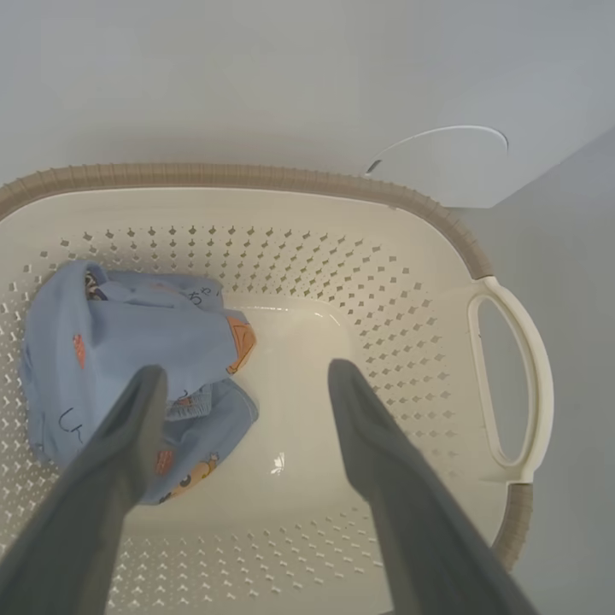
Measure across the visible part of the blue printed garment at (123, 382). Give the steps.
True size ≈ 17.0 cm
Edges: (19, 368), (252, 401)
Size in pixels = √((252 - 19)² + (401 - 368)²) = 235 px
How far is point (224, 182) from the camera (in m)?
0.237
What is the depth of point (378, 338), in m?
0.351
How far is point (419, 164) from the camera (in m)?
0.332
